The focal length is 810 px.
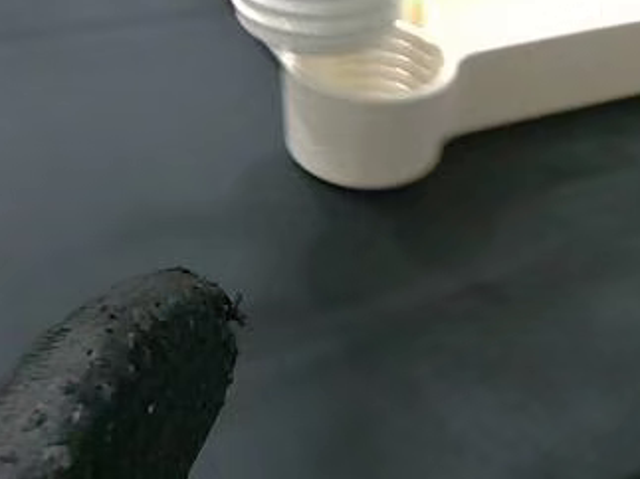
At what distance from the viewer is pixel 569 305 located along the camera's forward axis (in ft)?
0.778

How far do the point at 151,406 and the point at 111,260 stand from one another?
0.577 feet

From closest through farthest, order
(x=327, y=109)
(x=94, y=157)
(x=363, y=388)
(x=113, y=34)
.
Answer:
(x=363, y=388)
(x=327, y=109)
(x=94, y=157)
(x=113, y=34)

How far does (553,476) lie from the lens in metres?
0.192

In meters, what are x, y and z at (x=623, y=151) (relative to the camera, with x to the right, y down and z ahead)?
(0.118, -0.035, 0.300)

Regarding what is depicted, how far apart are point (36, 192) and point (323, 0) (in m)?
0.120

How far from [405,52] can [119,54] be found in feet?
0.457

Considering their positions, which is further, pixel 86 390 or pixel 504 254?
pixel 504 254

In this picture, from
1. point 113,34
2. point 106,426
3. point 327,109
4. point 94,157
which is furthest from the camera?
point 113,34

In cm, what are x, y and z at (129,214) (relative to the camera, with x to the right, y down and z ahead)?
(-6.0, -0.8, 26.6)

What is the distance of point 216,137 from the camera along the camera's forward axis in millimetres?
301

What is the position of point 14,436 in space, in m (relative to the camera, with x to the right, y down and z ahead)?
(-0.024, 0.015, 0.067)

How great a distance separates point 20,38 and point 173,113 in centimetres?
9.1

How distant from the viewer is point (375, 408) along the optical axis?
8.15 inches

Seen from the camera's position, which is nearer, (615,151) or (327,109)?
(327,109)

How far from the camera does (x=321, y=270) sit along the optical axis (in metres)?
0.246

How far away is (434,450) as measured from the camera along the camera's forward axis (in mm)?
197

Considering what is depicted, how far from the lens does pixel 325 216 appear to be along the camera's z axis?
26.6 centimetres

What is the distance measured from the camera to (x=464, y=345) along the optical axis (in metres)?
0.224

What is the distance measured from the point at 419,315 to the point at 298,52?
0.084 m

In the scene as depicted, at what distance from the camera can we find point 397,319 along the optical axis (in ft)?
0.760

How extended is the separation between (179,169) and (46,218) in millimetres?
47

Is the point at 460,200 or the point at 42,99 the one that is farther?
the point at 42,99
